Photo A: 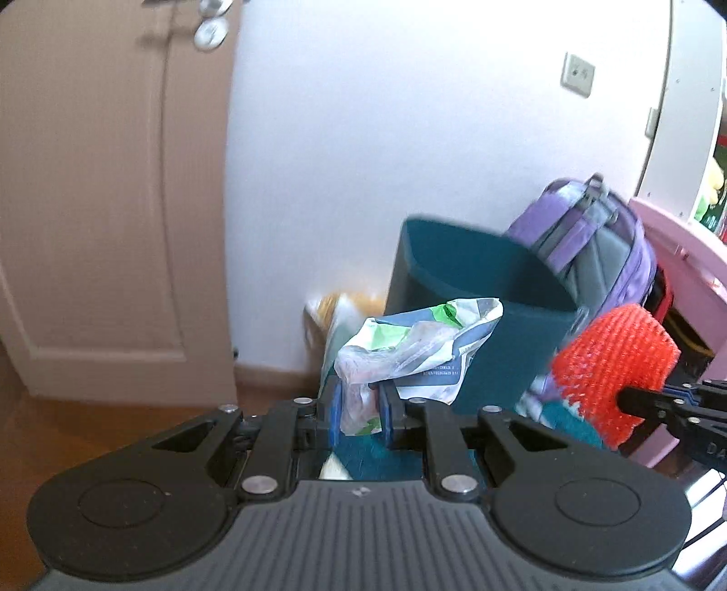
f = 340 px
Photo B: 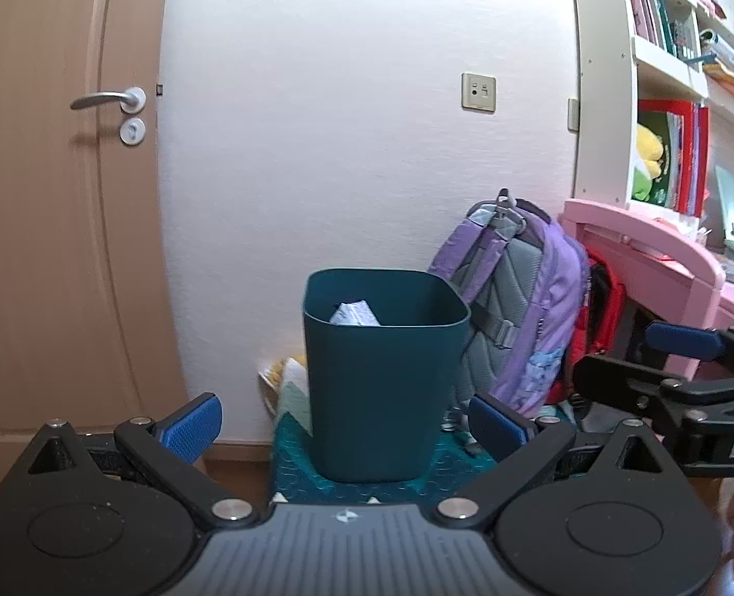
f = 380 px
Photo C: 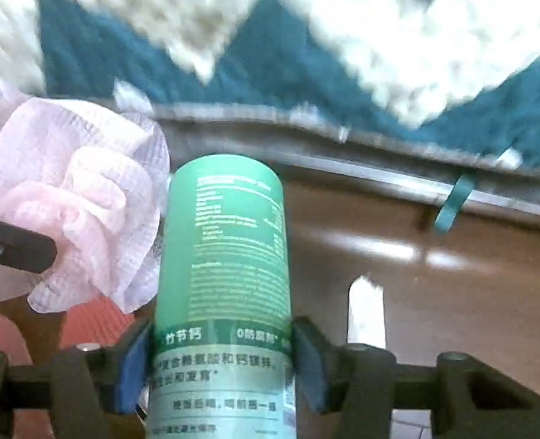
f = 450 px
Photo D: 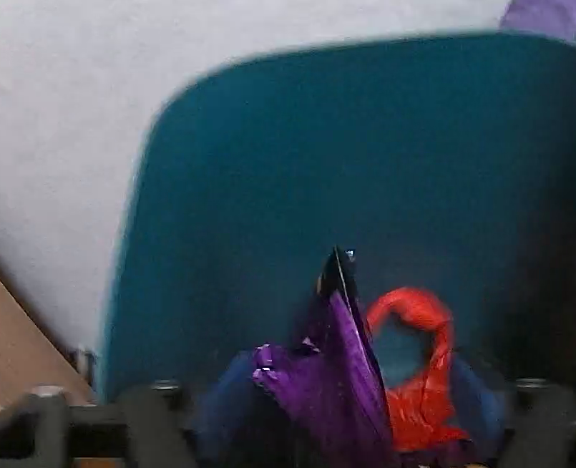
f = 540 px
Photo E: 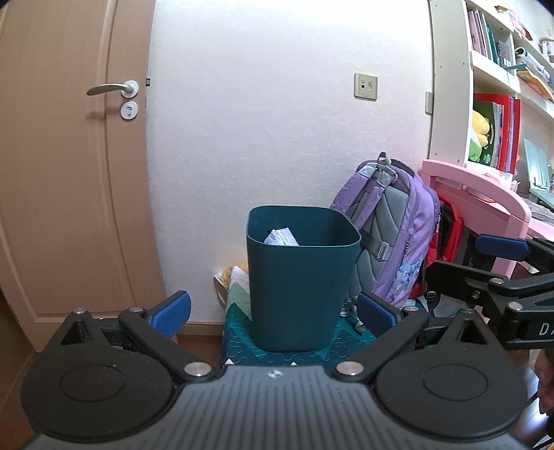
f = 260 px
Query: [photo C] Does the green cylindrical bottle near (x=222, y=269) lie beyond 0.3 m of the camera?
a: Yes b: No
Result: b: No
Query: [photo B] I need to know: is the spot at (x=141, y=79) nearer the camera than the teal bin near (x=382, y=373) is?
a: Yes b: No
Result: b: No
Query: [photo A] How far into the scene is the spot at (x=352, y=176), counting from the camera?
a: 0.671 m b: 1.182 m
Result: a: 0.671 m
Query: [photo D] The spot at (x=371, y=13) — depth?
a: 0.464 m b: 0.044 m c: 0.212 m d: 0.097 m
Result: a: 0.464 m
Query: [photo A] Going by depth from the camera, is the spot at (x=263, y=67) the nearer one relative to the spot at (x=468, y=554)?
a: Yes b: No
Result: b: No
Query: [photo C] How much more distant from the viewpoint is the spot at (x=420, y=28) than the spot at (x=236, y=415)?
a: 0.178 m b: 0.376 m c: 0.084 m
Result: c: 0.084 m
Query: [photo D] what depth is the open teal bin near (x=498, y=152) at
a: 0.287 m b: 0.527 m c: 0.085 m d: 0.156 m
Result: a: 0.287 m
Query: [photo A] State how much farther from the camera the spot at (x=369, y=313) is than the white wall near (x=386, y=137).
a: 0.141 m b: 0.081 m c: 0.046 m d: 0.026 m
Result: a: 0.141 m
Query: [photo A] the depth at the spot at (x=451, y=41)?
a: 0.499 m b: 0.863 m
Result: a: 0.499 m
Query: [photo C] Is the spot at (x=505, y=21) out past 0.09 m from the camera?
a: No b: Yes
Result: b: Yes
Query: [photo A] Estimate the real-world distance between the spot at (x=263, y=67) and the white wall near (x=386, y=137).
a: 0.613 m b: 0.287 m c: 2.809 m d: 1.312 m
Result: b: 0.287 m
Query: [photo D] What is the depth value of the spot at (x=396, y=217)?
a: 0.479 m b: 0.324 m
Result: b: 0.324 m
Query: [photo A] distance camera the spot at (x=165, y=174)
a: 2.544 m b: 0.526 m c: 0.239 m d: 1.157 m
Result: b: 0.526 m
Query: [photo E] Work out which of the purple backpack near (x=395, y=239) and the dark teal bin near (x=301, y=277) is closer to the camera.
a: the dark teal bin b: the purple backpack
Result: a: the dark teal bin
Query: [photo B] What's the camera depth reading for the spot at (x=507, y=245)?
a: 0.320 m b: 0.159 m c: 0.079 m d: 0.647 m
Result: d: 0.647 m
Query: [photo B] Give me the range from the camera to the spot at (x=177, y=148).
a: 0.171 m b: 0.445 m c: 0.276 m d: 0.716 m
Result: d: 0.716 m
